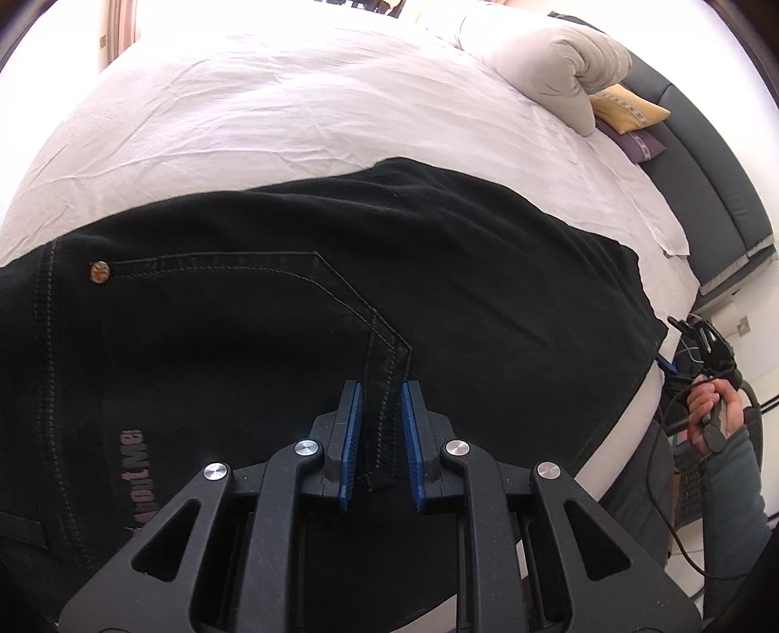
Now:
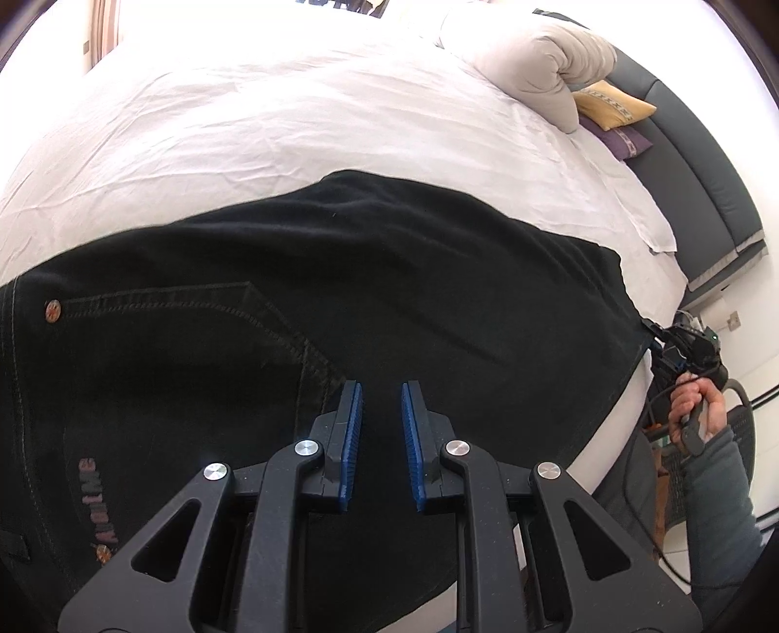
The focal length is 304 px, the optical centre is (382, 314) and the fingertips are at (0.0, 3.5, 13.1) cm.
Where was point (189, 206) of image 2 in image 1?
[247, 180]
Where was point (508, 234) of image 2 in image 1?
[542, 227]
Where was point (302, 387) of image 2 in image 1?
[370, 355]
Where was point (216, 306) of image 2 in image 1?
[285, 272]
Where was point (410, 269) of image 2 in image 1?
[462, 251]
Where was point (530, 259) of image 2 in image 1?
[562, 251]
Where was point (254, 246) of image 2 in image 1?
[324, 213]
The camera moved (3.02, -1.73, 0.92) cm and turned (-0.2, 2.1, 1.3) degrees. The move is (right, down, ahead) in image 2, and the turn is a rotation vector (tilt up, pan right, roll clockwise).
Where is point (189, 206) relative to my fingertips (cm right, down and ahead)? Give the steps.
Same point in image 1: (247, 180)
Lens distortion: too large to triangulate
Depth ~ 16.6 cm
Right of the camera ~ -13.1 cm
Down from the camera ~ -7.3 cm
Offset = (right, down, depth) - fingertips = (-13.1, -7.3, 16.6) - (0.0, 3.5, 13.1) = (-13.1, -10.8, 3.5) cm
Between the fingers? no
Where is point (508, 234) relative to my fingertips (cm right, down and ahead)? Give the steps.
Same point in image 1: (542, 227)
Lens distortion: too large to triangulate
Depth ~ 21.2 cm
Right of the camera ~ 9.5 cm
Down from the camera ~ -6.1 cm
Offset = (right, down, depth) - fingertips = (9.5, -6.1, 21.2) - (0.0, 3.5, 13.1) = (9.5, -9.6, 8.1) cm
Between the fingers? no
